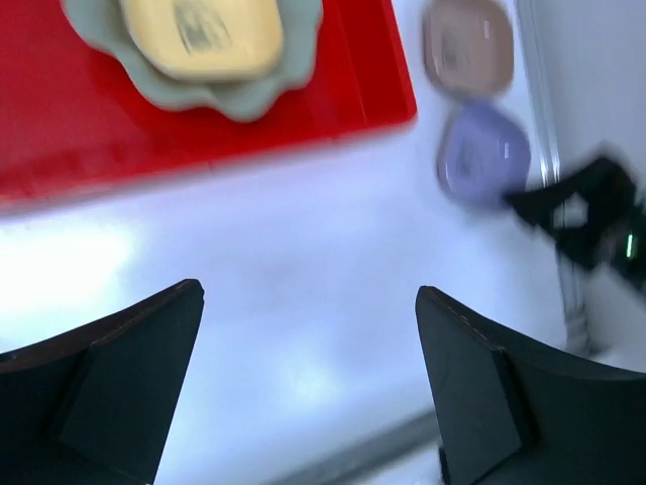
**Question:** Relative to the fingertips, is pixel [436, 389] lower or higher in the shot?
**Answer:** In the shot, pixel [436, 389] appears lower than the fingertips.

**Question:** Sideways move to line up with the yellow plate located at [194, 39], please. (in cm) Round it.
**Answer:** 12 centimeters left, more or less.

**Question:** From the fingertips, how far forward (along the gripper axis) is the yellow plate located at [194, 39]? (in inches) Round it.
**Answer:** 12 inches ahead.

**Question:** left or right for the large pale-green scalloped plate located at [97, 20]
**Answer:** I'm going with left.

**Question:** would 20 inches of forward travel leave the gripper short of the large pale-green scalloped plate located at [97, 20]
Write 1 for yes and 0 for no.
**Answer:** 0

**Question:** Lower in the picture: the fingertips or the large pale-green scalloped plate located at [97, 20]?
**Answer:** The fingertips are lower in the picture.

